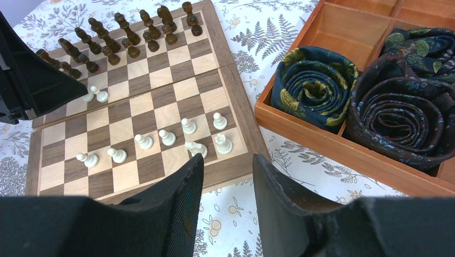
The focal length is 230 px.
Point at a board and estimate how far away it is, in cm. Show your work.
Position in the image: (207, 93)
Opposite edges: (26, 193), (248, 101)
Size in pixels = sqrt((248 - 26)^2 + (193 - 101)^2) = 240 px
Real size ≈ 29.0 cm
Distance = focal length * real size / size in pixels = 230 * 29.0 / 240 = 27.8 cm
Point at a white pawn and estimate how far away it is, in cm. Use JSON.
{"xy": [90, 160], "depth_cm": 27.3}
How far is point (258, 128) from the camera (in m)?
0.26
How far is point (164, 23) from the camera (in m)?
0.33
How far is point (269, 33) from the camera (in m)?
0.35
